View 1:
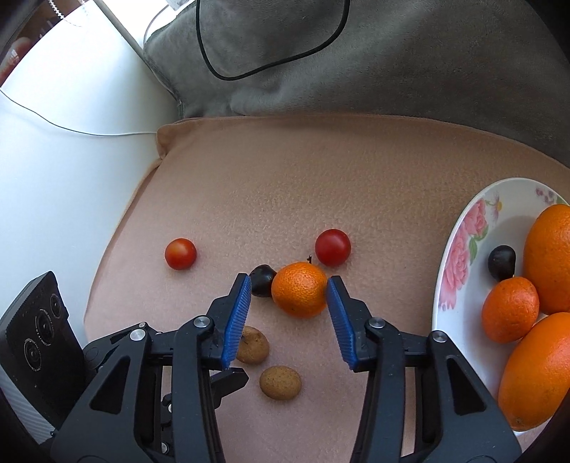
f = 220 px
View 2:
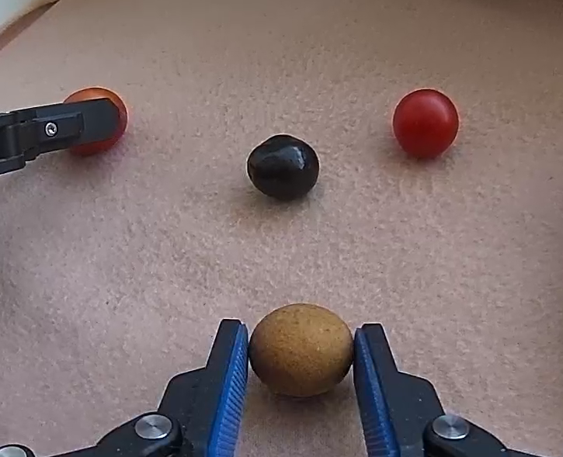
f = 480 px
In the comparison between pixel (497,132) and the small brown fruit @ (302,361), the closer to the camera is the small brown fruit @ (302,361).
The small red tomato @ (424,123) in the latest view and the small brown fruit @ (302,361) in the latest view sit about 0.099 metres from each other.
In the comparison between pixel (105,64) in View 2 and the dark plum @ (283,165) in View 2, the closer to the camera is the dark plum @ (283,165) in View 2.
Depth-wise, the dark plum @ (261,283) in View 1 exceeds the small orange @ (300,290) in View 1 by 0.028 metres.
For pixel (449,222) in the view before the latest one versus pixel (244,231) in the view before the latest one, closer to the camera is pixel (449,222) in the view before the latest one.
